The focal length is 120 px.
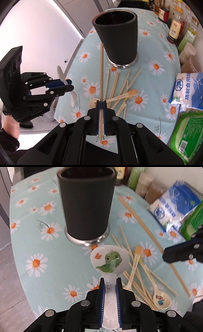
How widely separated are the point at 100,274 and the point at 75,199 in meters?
0.160

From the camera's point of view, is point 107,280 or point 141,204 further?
point 141,204

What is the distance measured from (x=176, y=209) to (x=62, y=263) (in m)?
0.373

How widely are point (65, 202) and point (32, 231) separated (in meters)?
0.175

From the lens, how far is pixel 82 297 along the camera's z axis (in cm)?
22.0

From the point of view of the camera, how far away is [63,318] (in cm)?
6.9

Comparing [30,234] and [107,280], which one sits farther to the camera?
[30,234]

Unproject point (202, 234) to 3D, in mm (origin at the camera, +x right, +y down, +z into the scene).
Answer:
(132, -22, 107)

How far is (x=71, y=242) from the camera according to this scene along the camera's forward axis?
0.281m

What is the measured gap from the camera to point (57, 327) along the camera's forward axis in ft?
0.205

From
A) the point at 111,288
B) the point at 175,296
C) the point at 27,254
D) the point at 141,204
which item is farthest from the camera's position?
the point at 141,204

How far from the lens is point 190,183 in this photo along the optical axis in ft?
0.827

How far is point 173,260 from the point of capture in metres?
0.130

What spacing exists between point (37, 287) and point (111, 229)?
0.237 metres

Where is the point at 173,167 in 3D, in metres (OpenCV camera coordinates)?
(0.244, -0.293, 0.268)

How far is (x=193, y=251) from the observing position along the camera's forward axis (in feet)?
0.329

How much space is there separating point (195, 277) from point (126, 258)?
292 millimetres

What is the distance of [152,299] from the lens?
0.724 feet

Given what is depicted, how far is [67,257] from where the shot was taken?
262 mm

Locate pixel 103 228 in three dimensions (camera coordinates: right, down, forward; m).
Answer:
(0.004, -0.050, 0.269)

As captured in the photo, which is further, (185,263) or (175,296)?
(185,263)

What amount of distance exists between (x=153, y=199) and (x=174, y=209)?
0.286 feet

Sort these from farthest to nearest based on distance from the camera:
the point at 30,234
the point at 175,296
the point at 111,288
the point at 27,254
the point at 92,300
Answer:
the point at 30,234 > the point at 27,254 > the point at 175,296 > the point at 111,288 > the point at 92,300
